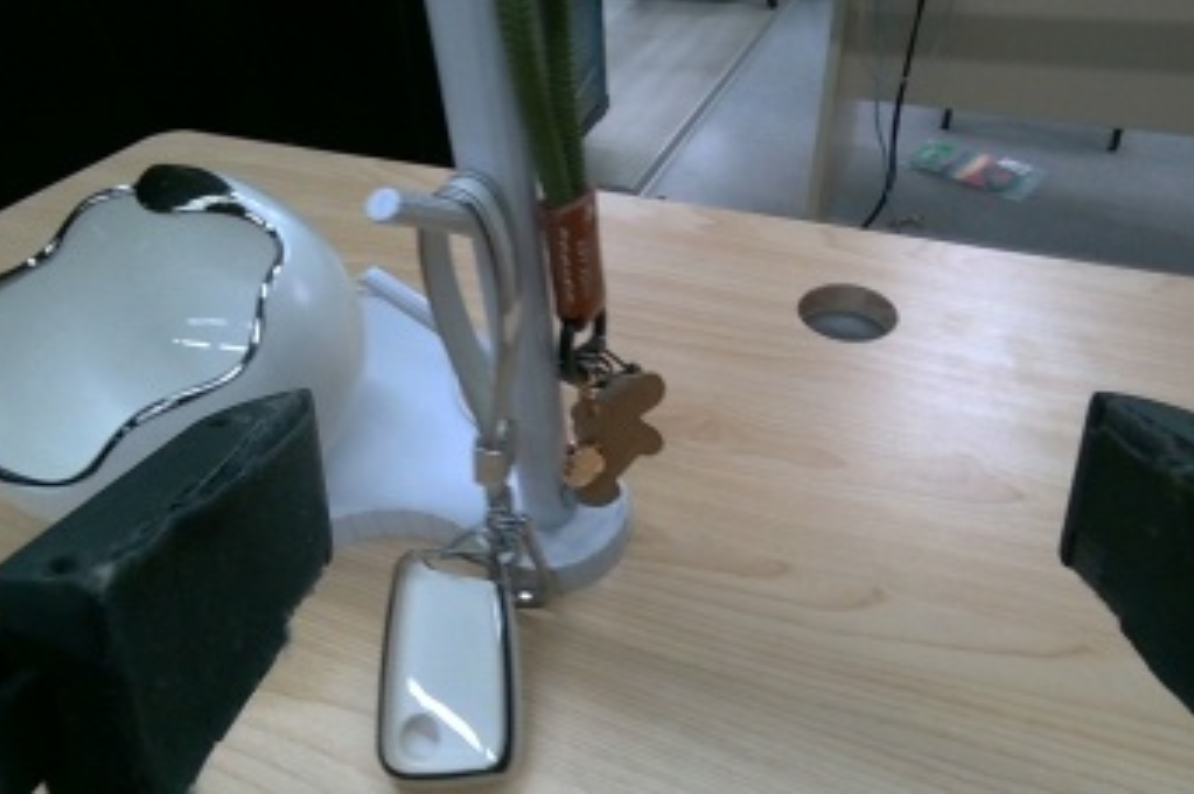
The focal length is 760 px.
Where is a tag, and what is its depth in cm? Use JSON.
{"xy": [449, 666], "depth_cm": 23.3}
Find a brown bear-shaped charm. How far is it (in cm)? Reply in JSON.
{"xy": [618, 428], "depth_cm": 25.3}
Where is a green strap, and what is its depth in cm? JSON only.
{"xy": [547, 75], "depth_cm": 17.5}
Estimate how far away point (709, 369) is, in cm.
35.7
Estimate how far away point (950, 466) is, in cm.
30.6
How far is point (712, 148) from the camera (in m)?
2.022
